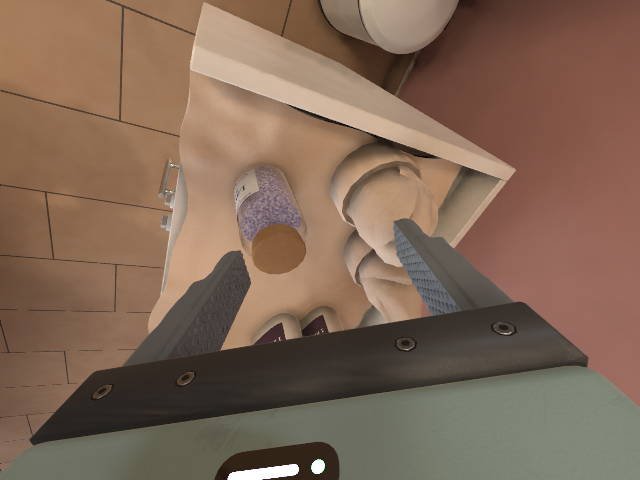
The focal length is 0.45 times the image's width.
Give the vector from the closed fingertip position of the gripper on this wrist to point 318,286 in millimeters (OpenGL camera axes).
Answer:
(-2, -71, -331)

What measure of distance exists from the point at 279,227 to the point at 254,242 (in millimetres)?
27

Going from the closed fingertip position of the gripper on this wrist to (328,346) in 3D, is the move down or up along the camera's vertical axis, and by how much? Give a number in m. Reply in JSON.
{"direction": "down", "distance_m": 0.016}

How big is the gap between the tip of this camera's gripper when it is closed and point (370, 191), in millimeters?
155

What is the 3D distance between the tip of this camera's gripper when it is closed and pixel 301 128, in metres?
0.20

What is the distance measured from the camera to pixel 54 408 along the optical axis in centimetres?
171.1

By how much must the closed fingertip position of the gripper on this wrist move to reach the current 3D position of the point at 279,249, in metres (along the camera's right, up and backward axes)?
(-0.037, -0.001, -0.090)

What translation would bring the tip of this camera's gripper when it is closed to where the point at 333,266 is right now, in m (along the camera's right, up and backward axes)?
(0.023, -0.035, -0.310)

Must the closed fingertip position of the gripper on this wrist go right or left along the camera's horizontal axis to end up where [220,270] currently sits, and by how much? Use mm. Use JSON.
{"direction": "left", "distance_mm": 52}

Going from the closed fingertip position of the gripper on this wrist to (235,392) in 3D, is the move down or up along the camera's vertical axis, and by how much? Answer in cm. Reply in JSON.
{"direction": "down", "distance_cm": 2.3}

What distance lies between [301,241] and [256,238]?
4.1 centimetres

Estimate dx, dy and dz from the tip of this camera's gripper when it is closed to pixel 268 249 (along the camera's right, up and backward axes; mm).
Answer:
(-46, 0, -87)

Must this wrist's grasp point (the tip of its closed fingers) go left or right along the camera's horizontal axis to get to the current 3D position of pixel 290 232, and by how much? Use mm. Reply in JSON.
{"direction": "left", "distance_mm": 26}

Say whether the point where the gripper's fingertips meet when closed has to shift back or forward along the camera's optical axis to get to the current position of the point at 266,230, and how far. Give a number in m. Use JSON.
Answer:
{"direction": "forward", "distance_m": 0.087}

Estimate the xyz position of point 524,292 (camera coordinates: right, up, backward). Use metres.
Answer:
(0.392, -0.101, -0.578)

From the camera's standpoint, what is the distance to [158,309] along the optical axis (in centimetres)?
44.7

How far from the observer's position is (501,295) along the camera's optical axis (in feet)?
0.30

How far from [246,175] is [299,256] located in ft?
0.38

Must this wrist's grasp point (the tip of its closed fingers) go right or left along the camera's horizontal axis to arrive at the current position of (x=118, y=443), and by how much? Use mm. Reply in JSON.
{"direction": "left", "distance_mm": 37}

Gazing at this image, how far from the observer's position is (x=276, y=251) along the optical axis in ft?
0.91
